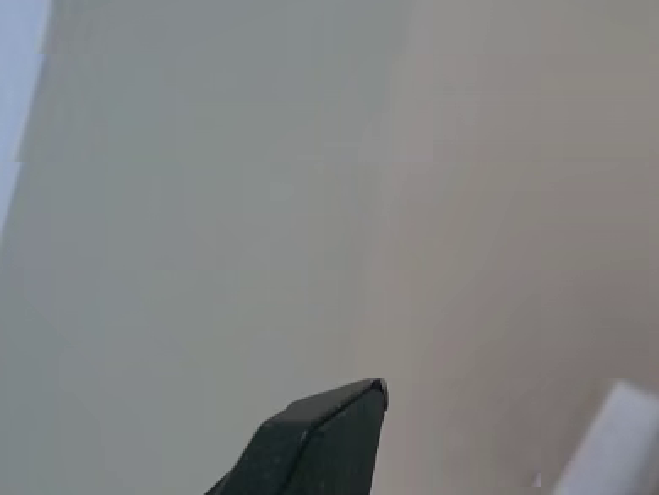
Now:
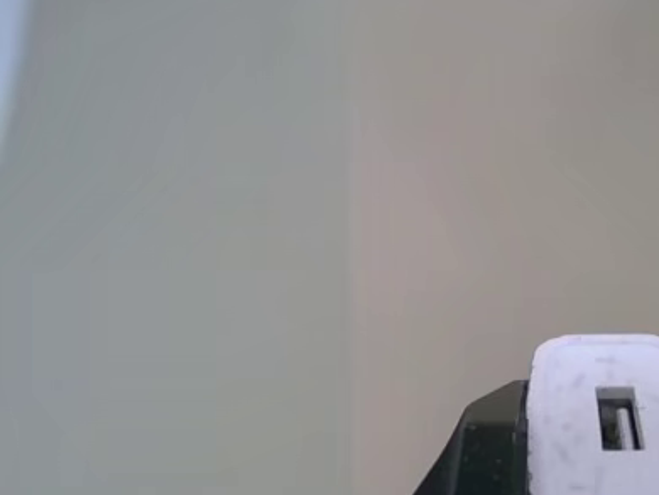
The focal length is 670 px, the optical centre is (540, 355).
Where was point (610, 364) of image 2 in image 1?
out of view
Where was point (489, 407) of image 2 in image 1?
on the gripper
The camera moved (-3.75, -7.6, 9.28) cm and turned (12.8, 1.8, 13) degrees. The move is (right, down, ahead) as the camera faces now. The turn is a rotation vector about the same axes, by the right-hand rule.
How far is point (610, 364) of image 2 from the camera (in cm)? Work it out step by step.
Same point in image 1: out of view, so can't triangulate
Estimated depth: about 9.0 cm
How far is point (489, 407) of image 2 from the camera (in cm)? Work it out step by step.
Same point in image 1: it moves with the camera, so can't triangulate
Estimated depth: about 8.4 cm
